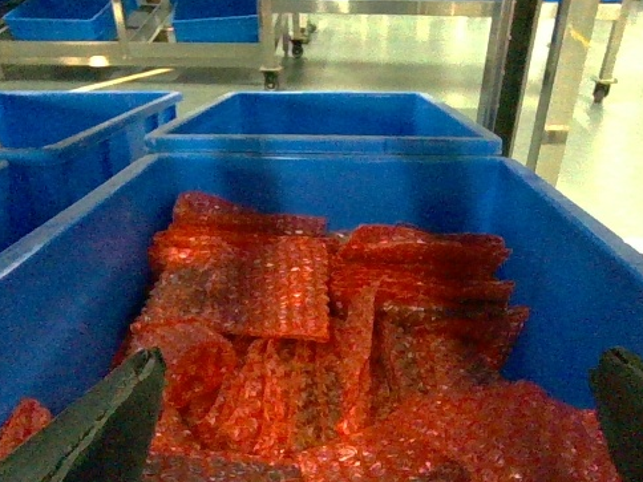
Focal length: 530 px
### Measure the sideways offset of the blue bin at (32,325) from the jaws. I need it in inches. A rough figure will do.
Left: 7 inches

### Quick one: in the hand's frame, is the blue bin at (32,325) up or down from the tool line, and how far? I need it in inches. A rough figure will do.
Down: 4 inches

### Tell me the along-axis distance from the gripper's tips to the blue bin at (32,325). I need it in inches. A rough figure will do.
Around 6 inches

